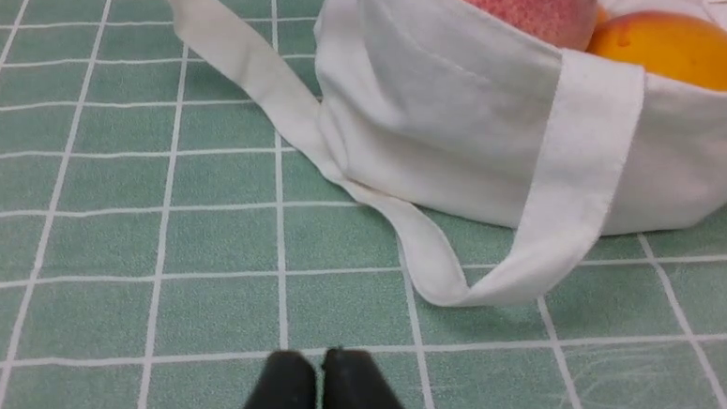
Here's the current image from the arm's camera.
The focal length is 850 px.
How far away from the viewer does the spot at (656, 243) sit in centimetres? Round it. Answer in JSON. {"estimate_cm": 34}
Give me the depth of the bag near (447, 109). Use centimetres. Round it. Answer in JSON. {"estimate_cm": 28}
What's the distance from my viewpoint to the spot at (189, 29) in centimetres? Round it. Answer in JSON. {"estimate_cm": 38}
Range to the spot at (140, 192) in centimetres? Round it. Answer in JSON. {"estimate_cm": 35}
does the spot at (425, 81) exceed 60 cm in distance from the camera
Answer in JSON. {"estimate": false}
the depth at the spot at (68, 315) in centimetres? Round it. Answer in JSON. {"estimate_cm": 30}
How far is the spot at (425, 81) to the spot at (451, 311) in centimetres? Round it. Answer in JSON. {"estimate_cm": 9}
